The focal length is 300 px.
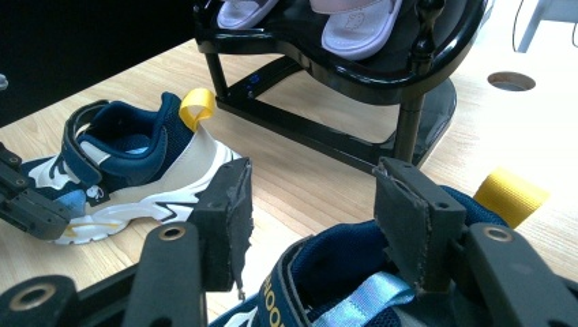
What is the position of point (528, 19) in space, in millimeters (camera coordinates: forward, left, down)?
(1347, -1098, -656)

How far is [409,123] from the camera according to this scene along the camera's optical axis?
0.747 ft

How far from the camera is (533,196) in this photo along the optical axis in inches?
4.31

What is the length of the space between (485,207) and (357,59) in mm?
142

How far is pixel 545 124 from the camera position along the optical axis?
300 millimetres

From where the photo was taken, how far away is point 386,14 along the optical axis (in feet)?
0.71

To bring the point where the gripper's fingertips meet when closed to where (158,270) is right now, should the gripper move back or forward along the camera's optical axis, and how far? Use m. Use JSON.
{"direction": "back", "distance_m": 0.056}

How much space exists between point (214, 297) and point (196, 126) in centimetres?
13.1

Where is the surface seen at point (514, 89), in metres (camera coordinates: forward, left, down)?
(0.350, -0.270, -0.088)

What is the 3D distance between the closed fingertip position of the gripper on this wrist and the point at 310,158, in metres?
0.20

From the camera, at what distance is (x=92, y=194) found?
0.24m

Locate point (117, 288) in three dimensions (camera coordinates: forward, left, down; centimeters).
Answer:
(6.3, 3.6, 2.7)

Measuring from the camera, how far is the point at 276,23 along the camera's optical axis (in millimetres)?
281

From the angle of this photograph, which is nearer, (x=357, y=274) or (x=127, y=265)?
(x=357, y=274)

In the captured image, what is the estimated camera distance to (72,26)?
638mm

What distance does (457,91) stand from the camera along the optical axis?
35.8 centimetres

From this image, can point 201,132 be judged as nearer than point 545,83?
Yes

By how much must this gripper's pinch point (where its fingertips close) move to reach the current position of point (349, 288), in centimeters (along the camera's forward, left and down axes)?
(5.4, -2.6, 6.4)

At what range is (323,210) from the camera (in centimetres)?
25.8

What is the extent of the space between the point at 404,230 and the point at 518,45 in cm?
186.5

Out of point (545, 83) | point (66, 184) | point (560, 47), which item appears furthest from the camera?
point (560, 47)

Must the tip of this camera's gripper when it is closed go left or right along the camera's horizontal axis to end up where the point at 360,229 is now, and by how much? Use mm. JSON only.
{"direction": "right", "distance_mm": 27}

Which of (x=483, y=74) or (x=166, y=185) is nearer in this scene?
(x=166, y=185)

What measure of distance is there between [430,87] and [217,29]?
216 millimetres

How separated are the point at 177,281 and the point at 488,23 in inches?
93.82

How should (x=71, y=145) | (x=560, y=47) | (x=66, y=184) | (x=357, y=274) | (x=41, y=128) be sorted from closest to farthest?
1. (x=357, y=274)
2. (x=71, y=145)
3. (x=66, y=184)
4. (x=41, y=128)
5. (x=560, y=47)

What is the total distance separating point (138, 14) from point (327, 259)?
30.44 inches
